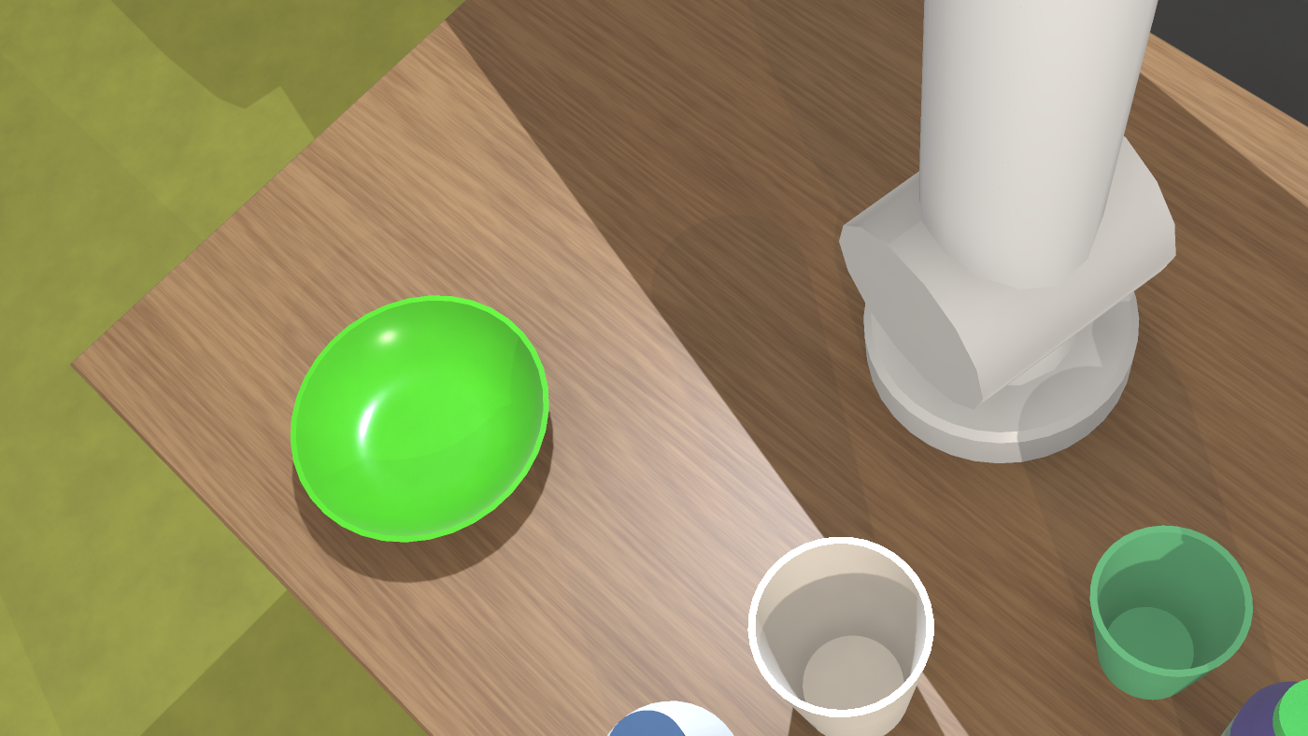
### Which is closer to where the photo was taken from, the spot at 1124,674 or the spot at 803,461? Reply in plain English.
Going with the spot at 1124,674.

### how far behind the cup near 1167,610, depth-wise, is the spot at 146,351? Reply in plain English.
16.0 centimeters.

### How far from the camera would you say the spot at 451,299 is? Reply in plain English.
85.6 centimeters, roughly.

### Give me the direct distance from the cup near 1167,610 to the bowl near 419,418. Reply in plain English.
That's roughly 39.2 centimeters.

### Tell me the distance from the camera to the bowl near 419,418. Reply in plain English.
Roughly 86.0 centimeters.

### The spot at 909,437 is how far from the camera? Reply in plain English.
Roughly 81.4 centimeters from the viewpoint.

